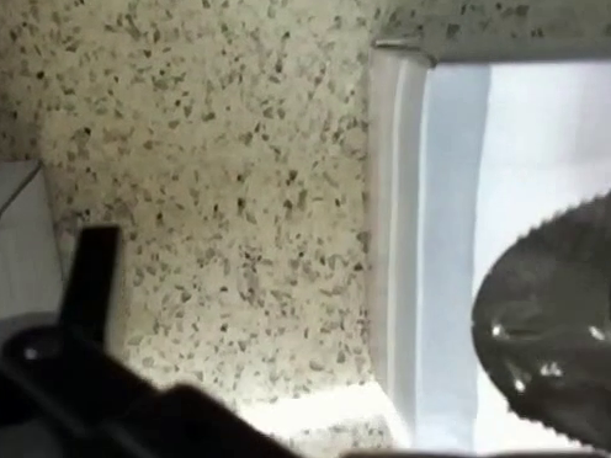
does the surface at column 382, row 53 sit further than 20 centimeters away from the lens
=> yep
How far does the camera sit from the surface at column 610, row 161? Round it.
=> Somewhere near 19 centimeters.
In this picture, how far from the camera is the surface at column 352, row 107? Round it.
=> It's about 32 centimeters away.
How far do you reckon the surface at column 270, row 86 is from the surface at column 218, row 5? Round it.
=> My estimate is 3 centimeters.
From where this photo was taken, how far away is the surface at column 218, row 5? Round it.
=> Looks like 31 centimeters.
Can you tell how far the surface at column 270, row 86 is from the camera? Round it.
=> It's about 32 centimeters away.
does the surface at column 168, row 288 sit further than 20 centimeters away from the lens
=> yep
